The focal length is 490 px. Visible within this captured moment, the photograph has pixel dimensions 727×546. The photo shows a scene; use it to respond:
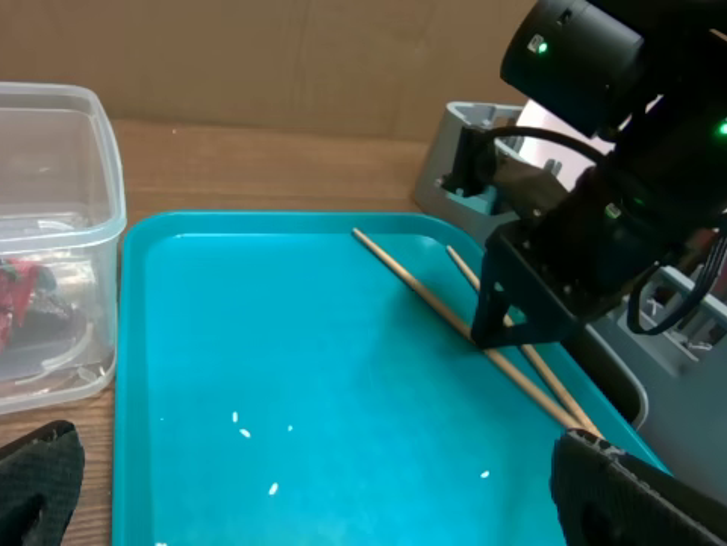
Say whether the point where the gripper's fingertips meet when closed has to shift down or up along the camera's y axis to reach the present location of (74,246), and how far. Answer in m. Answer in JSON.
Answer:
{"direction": "up", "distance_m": 0.045}

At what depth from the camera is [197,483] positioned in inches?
9.13

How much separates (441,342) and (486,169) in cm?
12.5

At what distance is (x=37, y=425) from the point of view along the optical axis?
0.234 m

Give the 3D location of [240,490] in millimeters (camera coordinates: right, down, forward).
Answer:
(-61, 106, 235)

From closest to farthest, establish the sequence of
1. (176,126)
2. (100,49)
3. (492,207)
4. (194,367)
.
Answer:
1. (194,367)
2. (492,207)
3. (100,49)
4. (176,126)

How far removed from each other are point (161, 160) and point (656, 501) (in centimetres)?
49.4

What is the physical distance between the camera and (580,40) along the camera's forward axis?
0.225m

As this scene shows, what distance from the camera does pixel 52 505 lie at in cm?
8.0

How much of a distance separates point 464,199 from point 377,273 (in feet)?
0.350

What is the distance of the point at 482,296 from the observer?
1.064ft

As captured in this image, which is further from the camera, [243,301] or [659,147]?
[243,301]

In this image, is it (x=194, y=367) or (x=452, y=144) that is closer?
(x=194, y=367)

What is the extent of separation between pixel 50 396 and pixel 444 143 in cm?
39.7

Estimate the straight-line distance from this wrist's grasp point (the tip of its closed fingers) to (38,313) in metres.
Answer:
0.192

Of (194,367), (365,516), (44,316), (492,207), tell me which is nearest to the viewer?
(44,316)

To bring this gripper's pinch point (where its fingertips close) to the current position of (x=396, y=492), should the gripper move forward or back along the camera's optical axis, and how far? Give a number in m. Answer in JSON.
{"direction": "forward", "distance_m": 0.163}

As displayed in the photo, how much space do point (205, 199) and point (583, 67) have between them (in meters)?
0.321

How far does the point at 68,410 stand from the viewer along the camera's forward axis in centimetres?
24.5

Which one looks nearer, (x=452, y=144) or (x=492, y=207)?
(x=492, y=207)

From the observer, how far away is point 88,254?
20.8cm

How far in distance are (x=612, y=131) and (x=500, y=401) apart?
17.5 cm

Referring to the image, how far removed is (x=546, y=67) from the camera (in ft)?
0.772

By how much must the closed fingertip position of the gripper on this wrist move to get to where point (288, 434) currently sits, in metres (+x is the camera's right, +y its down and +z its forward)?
(-0.032, 0.054, 0.172)

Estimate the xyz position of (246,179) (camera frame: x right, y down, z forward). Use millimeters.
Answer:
(-118, -93, 483)

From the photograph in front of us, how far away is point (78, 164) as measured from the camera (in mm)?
332

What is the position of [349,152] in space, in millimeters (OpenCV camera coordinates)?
(-19, -145, 593)
